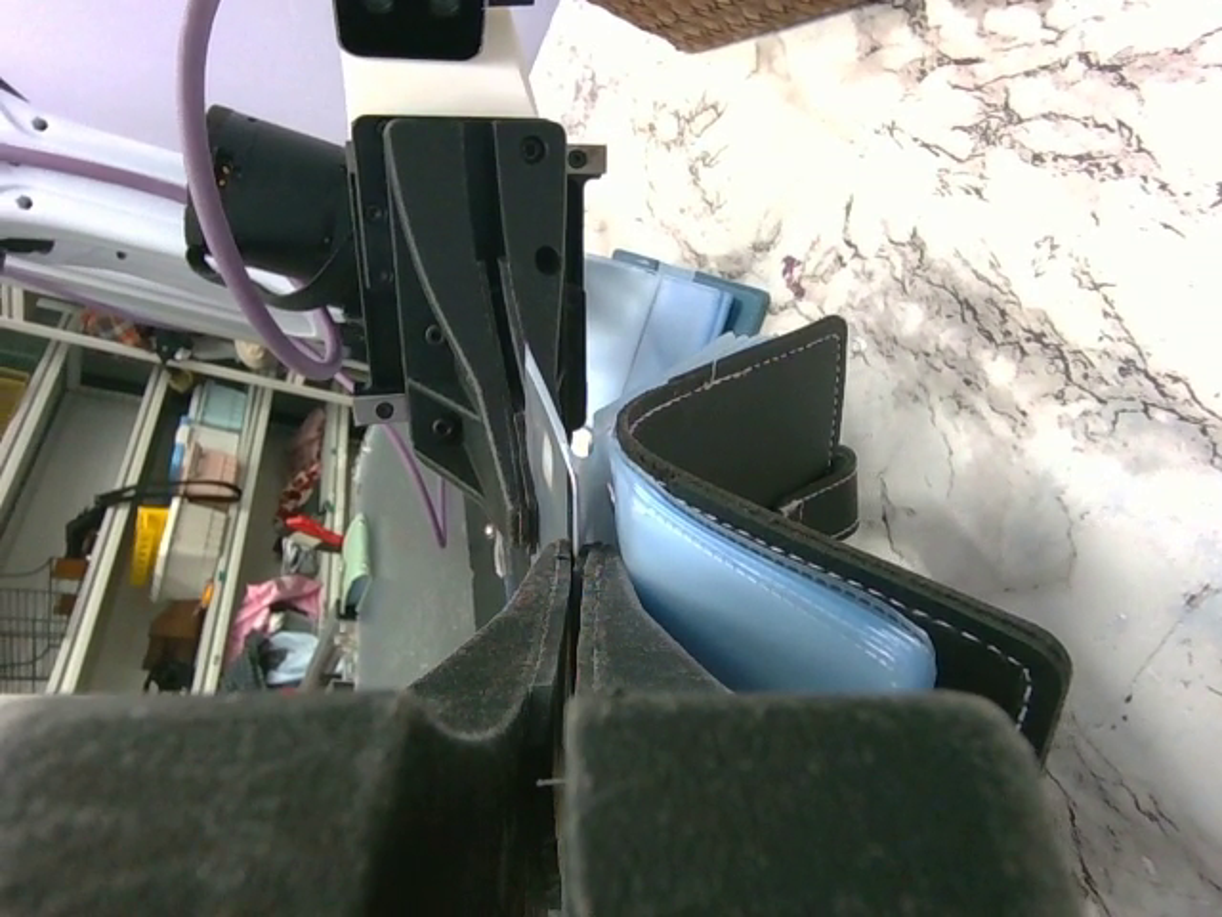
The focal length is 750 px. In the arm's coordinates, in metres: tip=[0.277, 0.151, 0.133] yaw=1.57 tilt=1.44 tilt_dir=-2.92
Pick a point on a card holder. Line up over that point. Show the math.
Card holder: pixel (736, 438)
Where the gripper would land: (975, 628)
Gap right in the picture ≈ 0.007 m, after correcting for the viewing angle (in raw pixels, the point is left of the landing spot)
Gap up in the picture ≈ 0.034 m
Picture right, in the arm's axes = (cos(yaw), sin(yaw)) = (cos(1.57), sin(1.57)) = (0.001, 1.000)
Picture up, in the arm's axes = (-sin(yaw), cos(yaw)) = (-1.000, 0.001)
Move = gap right × picture right + gap up × picture up = 0.007 × (0.001, 1.000) + 0.034 × (-1.000, 0.001) = (-0.034, 0.007) m
Target = tip + move = (0.277, 0.151) + (-0.034, 0.007) = (0.243, 0.158) m
Distance to move = √((-0.034)² + 0.007²) = 0.035 m
Lined up before the move (within 0.02 m)? 0.035 ≥ 0.02, so no
